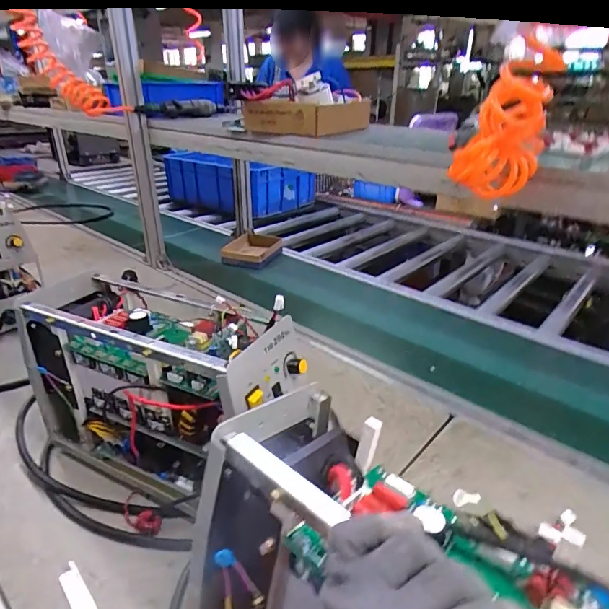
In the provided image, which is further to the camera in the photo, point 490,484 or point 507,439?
point 507,439

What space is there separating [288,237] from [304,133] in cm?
82.8

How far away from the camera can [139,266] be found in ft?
4.334

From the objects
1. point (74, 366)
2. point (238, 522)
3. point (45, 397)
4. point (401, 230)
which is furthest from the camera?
point (401, 230)

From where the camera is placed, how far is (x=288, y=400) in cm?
38.3

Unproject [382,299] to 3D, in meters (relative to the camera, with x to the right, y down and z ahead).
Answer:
(0.200, -0.014, 1.118)

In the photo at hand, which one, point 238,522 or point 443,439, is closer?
point 238,522

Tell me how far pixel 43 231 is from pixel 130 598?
1574 millimetres

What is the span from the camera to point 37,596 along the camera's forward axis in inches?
18.28

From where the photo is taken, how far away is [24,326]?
565 millimetres

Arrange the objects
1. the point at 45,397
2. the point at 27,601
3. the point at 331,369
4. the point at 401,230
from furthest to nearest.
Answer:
the point at 401,230, the point at 331,369, the point at 45,397, the point at 27,601

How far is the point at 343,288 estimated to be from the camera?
125.1 cm

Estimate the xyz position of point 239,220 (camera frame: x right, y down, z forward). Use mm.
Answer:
(-263, -342, 1781)

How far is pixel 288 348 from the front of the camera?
1.707ft

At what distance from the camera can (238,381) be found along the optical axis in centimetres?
44.1

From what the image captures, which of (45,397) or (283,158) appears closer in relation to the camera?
(45,397)

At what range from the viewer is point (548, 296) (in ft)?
4.915

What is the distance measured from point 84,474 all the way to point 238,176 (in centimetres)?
123.5

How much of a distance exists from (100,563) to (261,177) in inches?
54.30

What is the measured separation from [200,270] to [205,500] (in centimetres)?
108.5

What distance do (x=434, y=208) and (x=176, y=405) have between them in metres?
1.555

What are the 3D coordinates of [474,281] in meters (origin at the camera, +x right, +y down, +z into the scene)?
(0.692, -0.093, 1.783)

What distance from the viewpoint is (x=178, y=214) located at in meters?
1.902
